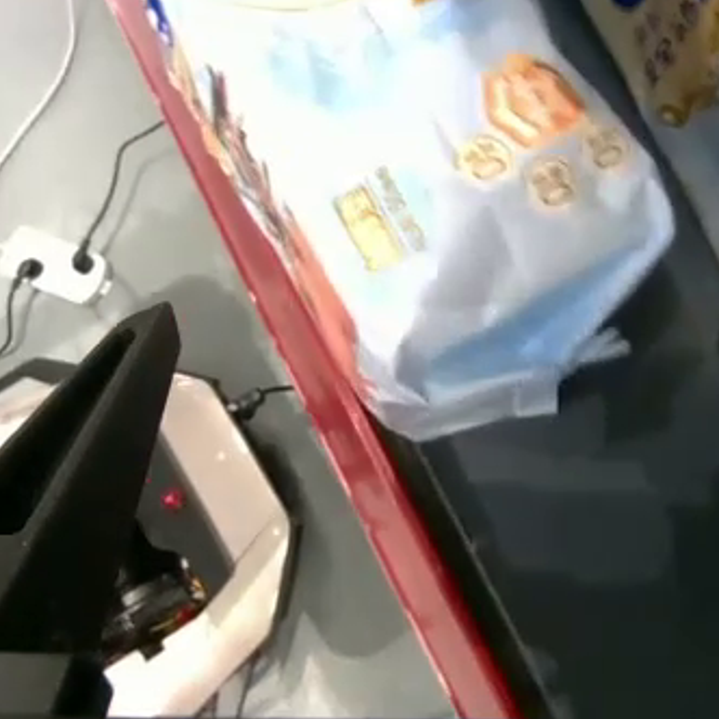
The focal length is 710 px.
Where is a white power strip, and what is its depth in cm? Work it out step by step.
Pixel: (79, 286)
Edges: (47, 291), (66, 240)
Span in pixels = sqrt((66 - 47)^2 + (291 - 240)^2) = 54 px
Physical span ≈ 9.3 cm
Distance = focal length * physical span / span in pixels = 710 * 9.3 / 54 = 122.3 cm
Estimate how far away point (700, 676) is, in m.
0.216
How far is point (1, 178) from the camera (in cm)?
125.8
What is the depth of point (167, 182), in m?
1.223
